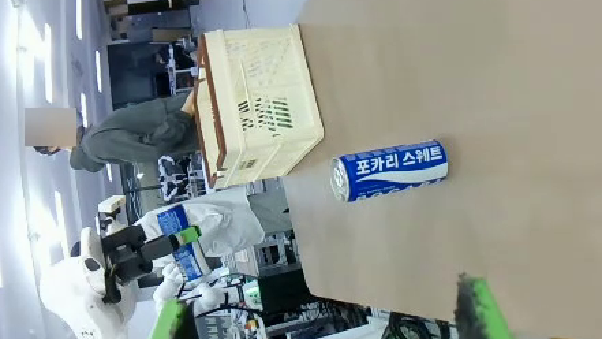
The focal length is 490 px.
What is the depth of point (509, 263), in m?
0.484
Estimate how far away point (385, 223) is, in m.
0.758
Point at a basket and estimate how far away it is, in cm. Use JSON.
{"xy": [258, 119], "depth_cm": 91.6}
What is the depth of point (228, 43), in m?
0.924
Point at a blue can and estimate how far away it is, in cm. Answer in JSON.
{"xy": [370, 174], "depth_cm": 54.1}
